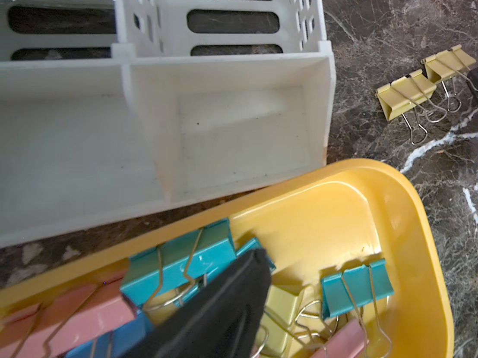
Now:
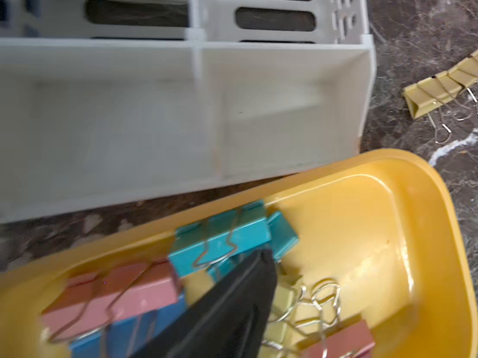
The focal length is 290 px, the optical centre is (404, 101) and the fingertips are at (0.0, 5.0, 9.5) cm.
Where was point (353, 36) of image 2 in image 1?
[313, 41]
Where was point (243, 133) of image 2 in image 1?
[202, 146]
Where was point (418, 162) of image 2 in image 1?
[388, 171]
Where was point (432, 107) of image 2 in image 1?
[406, 108]
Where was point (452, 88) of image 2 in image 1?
[426, 87]
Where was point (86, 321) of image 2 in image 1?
out of view
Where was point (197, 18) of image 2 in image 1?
[125, 32]
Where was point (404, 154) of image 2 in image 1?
[373, 163]
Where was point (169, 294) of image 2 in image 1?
[126, 317]
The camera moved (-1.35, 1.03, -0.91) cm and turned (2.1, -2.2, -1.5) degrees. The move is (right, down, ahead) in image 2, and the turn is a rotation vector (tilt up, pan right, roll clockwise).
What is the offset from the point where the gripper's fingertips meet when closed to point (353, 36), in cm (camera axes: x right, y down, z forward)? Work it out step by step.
Match in image 1: (313, 41)
Lens distortion: small
Corrected for the turn = (313, 41) rotated by (-2.1, 2.2, 1.5) degrees = (327, 50)
Parallax in x = 327 - 353 = -26 px
Pixels from centre = 327 - 404 = -77 px
Depth = (focal length * move right - pixels from centre * move ahead) / parallax = (290 * (-1.35) - (-77) * (-0.91)) / (-26) = (-391.5 - 70.07) / (-26) = -461.57 / (-26) = 17.8 cm
Right of the camera: about -3.1 cm
Down from the camera: about -3.7 cm
Offset = (right, down, depth) - fingertips = (-3.1, -3.7, 17.8) - (0.0, 5.0, 9.5) = (-3.1, -8.7, 8.3) cm
Between the fingers? no
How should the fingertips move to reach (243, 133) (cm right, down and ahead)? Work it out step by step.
Match in image 1: (202, 146)
Lens distortion: small
Corrected for the turn = (202, 146) rotated by (-2.1, 2.2, 1.5) degrees = (216, 151)
Parallax in x = 216 - 243 = -27 px
Pixels from centre = 216 - 404 = -188 px
Depth = (focal length * move right - pixels from centre * move ahead) / parallax = (290 * (-1.35) - (-188) * (-0.91)) / (-27) = (-391.5 - 171.08) / (-27) = -562.58 / (-27) = 20.8 cm
Right of the camera = (x - centre x) * depth / focal length = (243 - 404) * 20.8 / 290 = -11.5 cm
Down from the camera = (y - centre y) * depth / focal length = (133 - 101) * 20.8 / 290 = 2.3 cm
Offset = (right, down, depth) - fingertips = (-11.5, 2.3, 20.8) - (0.0, 5.0, 9.5) = (-11.5, -2.7, 11.3) cm
Between the fingers? no
